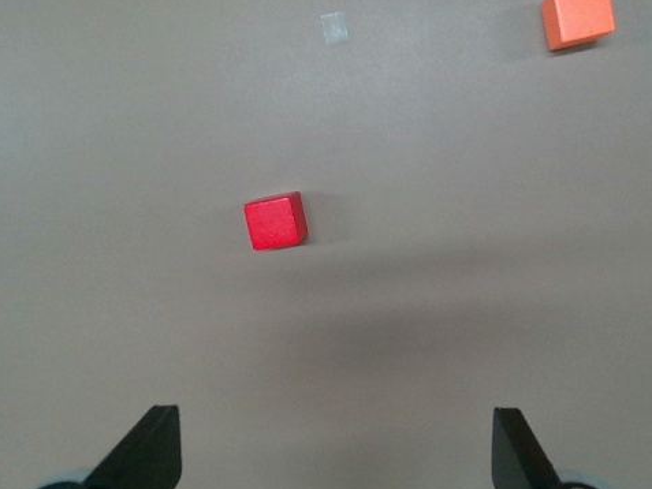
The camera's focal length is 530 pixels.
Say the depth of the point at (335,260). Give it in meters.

around 0.59 meters

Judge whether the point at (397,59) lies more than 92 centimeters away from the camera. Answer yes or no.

no

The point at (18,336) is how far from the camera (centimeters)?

around 66 centimeters

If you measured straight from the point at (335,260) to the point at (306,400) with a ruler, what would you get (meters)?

around 0.17 meters

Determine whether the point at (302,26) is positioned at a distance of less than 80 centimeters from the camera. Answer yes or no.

yes

